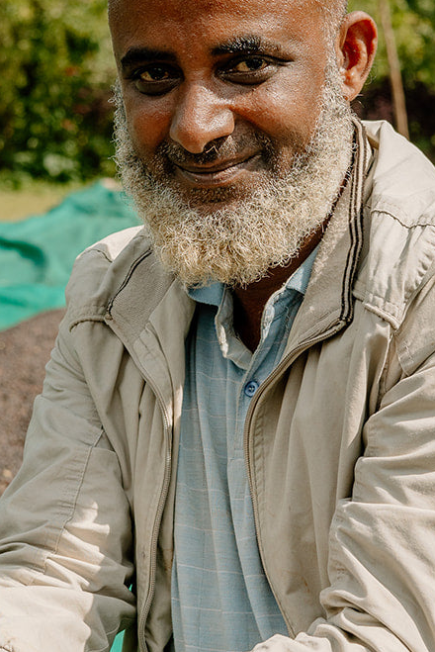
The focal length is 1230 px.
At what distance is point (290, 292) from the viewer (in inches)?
64.0

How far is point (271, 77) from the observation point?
1.63 metres

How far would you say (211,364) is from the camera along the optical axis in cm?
169

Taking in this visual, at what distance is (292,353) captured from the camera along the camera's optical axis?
1.51 m

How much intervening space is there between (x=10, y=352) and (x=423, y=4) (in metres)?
15.9

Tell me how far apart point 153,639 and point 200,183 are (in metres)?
0.62

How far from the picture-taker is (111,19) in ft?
5.55

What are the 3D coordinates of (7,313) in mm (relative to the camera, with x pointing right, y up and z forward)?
(-1580, 97, 9268)

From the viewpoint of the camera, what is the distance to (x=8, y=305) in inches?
372

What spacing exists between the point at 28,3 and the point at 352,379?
65.7ft

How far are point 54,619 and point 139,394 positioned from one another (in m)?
0.33

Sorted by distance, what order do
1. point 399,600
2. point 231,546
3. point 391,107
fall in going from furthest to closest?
1. point 391,107
2. point 231,546
3. point 399,600

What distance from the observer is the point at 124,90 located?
170 centimetres

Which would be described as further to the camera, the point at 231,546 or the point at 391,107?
the point at 391,107

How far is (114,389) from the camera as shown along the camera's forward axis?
1743mm

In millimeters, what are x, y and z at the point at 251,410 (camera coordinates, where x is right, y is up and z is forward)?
(43, -106, 1551)

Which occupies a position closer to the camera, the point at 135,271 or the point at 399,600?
the point at 399,600

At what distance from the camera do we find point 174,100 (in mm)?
1634

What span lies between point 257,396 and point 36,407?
1.47 ft

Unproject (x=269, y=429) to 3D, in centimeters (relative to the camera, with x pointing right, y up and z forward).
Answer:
(7, -13, 156)

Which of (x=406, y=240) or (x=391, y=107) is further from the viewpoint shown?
(x=391, y=107)

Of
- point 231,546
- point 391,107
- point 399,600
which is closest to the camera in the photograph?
point 399,600

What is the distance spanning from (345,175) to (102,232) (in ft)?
33.2
